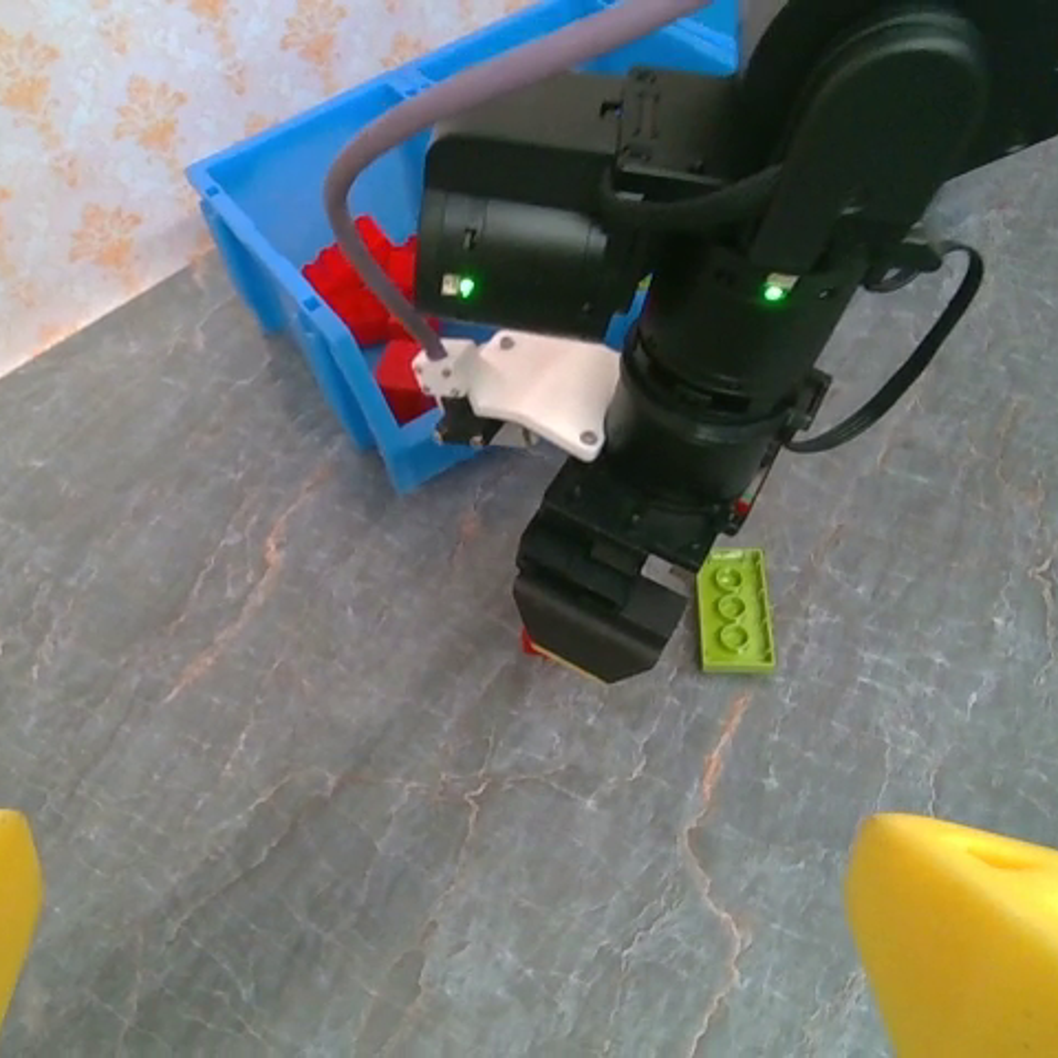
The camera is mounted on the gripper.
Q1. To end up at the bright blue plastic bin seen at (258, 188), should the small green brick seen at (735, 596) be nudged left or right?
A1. left

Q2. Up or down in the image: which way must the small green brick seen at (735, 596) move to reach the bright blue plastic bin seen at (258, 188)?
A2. up

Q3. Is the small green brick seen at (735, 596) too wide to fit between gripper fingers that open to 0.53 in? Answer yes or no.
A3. yes

